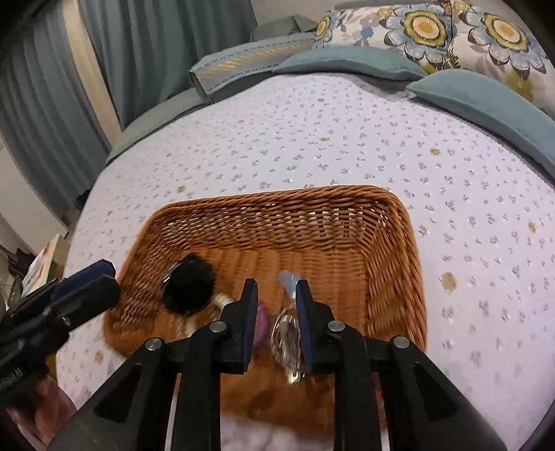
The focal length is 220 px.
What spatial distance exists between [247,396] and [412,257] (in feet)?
0.548

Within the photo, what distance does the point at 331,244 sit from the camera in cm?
21.1

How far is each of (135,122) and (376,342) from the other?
2002 mm

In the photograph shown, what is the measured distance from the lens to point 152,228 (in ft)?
0.788

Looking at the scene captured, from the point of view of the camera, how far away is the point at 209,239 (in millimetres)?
253

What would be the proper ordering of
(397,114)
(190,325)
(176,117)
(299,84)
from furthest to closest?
(176,117) > (299,84) > (397,114) > (190,325)

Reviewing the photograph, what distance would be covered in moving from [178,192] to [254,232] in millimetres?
229

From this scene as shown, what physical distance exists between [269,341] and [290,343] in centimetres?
1.9

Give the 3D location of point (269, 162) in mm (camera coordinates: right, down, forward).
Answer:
(-14, -109, 360)

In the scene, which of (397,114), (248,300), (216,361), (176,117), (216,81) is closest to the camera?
(216,361)

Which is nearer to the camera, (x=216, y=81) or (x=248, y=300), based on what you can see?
(x=248, y=300)

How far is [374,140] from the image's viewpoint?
13.84 inches

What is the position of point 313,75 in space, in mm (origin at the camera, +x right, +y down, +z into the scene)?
(134, -563, 652)

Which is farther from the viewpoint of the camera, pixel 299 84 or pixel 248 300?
pixel 299 84

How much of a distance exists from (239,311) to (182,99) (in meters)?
1.696

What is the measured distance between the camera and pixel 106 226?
0.371 meters

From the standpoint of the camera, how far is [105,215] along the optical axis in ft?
1.349

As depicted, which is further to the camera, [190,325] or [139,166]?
[139,166]

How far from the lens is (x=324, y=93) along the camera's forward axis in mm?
529

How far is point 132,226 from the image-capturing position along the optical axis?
0.344 metres

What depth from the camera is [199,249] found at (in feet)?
0.851

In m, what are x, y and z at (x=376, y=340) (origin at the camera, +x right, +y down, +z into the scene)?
(0.040, 0.046, 0.071)

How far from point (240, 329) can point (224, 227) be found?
0.170 meters
